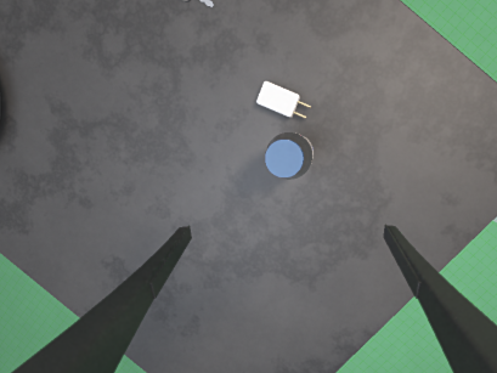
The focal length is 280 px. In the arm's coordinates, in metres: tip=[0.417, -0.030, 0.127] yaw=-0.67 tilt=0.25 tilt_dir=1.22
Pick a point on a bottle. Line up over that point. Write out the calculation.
Bottle: pixel (289, 156)
Going straight down, the gripper lands at: (306, 174)
Offset right in the picture ≈ -0.008 m
Offset up in the picture ≈ 0.029 m
Picture right, in the arm's axes = (cos(yaw), sin(yaw)) = (cos(-0.67), sin(-0.67)) = (0.784, -0.621)
Picture up, in the arm's axes = (-sin(yaw), cos(yaw)) = (0.621, 0.784)
Move = offset right * picture right + offset up * picture up = -0.008 * (0.784, -0.621) + 0.029 * (0.621, 0.784) = (0.012, 0.028) m
Target = tip + move = (0.417, -0.030) + (0.012, 0.028) = (0.429, -0.002) m
Length of the move = sqrt(0.012^2 + 0.028^2) = 0.030 m
Lined up to begin with (within 0.02 m)? 0.030 >= 0.02, so no
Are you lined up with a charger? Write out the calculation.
Charger: pixel (280, 100)
Going straight down, the gripper lands at: (306, 174)
Offset right in the picture ≈ -0.029 m
Offset up in the picture ≈ 0.087 m
Picture right, in the arm's axes = (cos(yaw), sin(yaw)) = (cos(-0.67), sin(-0.67)) = (0.784, -0.621)
Picture up, in the arm's axes = (-sin(yaw), cos(yaw)) = (0.621, 0.784)
Move = offset right * picture right + offset up * picture up = -0.029 * (0.784, -0.621) + 0.087 * (0.621, 0.784) = (0.031, 0.086) m
Target = tip + move = (0.417, -0.030) + (0.031, 0.086) = (0.448, 0.056) m
Length of the move = sqrt(0.031^2 + 0.086^2) = 0.091 m
Lined up (within 0.02 m)? 0.091 >= 0.02, so no
